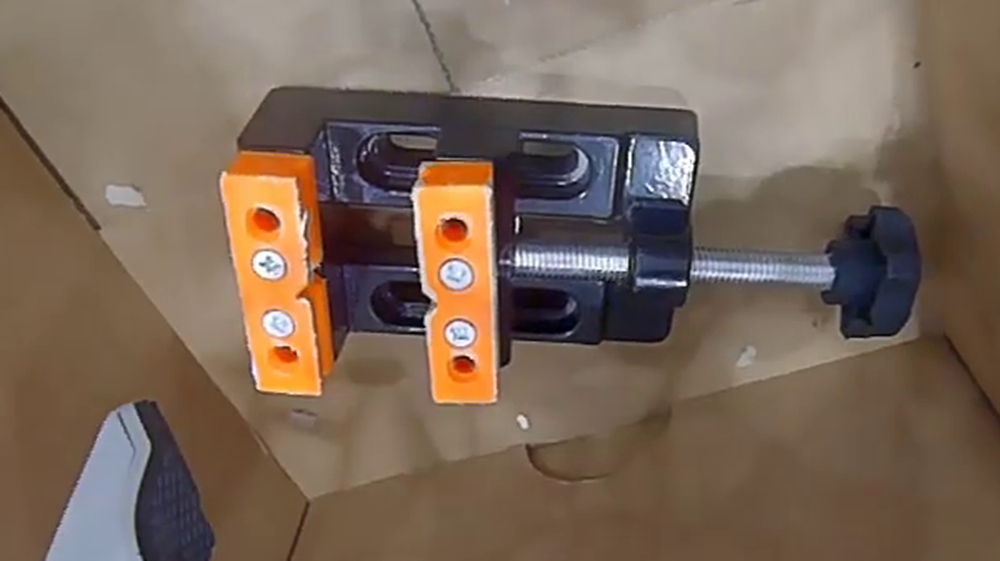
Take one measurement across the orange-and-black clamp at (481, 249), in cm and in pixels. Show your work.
Actual span ≈ 15.6 cm
Edge pixels: (229, 235), (921, 274)
Apparent span = √((921 - 229)² + (274 - 235)²) = 693 px
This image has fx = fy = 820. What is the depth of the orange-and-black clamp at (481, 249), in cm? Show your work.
Distance from the camera = focal length × actual span / apparent span = 820 × 15.6 / 693 = 18.5 cm
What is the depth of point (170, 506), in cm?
10.3
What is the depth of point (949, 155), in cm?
19.4
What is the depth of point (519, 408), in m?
0.260
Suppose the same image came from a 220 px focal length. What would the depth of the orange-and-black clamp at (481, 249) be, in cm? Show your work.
Distance from the camera = focal length × actual span / apparent span = 220 × 15.6 / 693 = 5.0 cm
